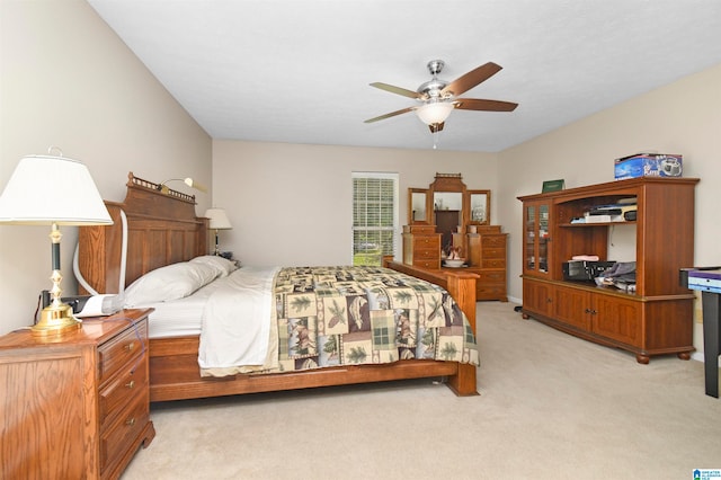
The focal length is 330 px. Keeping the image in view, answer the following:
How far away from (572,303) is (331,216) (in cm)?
356

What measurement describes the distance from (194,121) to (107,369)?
367 cm

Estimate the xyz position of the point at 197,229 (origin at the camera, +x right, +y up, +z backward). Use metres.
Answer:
(-1.99, 0.13, -4.02)

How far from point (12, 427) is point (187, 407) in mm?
1166

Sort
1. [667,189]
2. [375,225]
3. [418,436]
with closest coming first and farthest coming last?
[418,436]
[667,189]
[375,225]

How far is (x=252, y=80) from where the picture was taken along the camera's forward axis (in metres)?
3.16

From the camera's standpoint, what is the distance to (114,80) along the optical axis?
2477 mm

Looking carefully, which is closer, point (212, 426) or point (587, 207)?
point (212, 426)

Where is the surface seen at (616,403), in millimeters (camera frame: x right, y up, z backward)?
(1783, -1141, -2295)

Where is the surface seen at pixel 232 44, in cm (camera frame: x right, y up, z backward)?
(-99, 152, -256)

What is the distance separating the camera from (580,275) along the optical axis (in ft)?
13.1

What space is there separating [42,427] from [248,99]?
3.26 m

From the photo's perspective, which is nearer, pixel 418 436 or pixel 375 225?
pixel 418 436

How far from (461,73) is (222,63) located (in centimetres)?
211

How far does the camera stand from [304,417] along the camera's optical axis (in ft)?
7.01

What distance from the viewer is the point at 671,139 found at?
328 cm

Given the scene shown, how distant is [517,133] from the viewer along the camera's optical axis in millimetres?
4867

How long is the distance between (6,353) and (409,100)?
12.0 feet

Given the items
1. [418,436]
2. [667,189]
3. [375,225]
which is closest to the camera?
[418,436]

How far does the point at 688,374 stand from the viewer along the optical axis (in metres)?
2.77

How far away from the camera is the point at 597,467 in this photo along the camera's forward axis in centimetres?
166

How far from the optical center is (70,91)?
2.02m

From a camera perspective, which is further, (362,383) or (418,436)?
(362,383)
